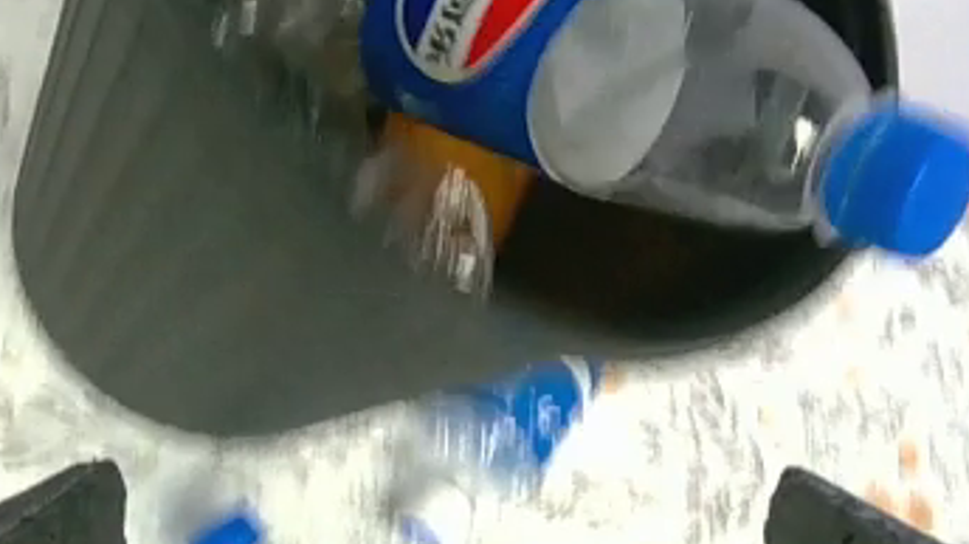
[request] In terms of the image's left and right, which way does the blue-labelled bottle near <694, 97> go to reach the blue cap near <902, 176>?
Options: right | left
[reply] right
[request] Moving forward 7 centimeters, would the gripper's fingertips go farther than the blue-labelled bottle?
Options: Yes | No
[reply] No
